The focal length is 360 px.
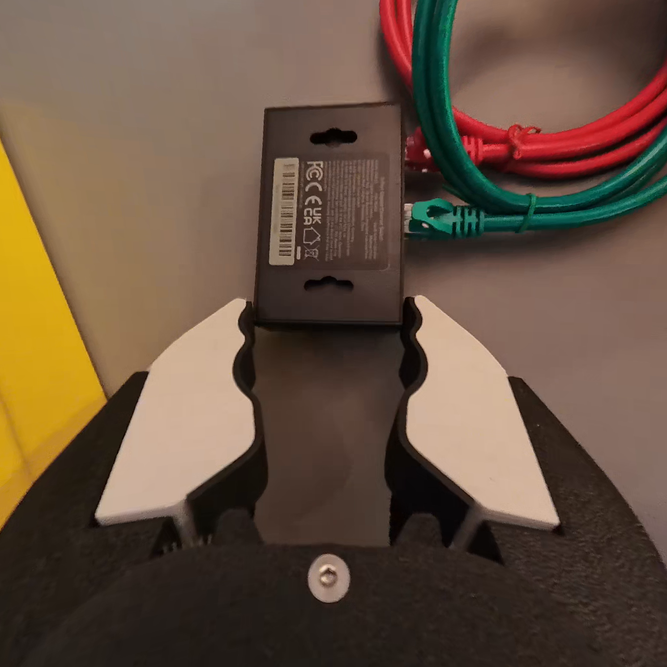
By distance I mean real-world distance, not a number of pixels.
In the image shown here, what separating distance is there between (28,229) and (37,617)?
17.2 cm

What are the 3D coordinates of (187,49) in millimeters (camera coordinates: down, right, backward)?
(-131, -67, -162)

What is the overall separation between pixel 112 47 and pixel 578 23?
204 mm

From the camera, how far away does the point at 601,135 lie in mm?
133

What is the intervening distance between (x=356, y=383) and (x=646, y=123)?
0.482 feet

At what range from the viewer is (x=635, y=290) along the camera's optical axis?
140 mm

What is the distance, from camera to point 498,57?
0.146 metres

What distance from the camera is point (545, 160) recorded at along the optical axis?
0.458ft

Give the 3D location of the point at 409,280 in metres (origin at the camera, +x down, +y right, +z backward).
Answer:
(-0.022, 0.032, -0.152)

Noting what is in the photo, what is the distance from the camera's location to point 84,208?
0.170 metres

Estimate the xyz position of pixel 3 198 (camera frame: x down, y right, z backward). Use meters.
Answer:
(-0.059, -0.143, -0.155)

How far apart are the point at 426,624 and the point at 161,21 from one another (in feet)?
0.768

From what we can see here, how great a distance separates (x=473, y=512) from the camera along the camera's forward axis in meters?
0.062

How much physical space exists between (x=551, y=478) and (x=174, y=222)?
168 mm

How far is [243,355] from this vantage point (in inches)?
3.85

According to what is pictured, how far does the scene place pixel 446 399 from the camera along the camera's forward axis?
0.277 feet

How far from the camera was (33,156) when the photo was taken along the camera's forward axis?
17.2 cm
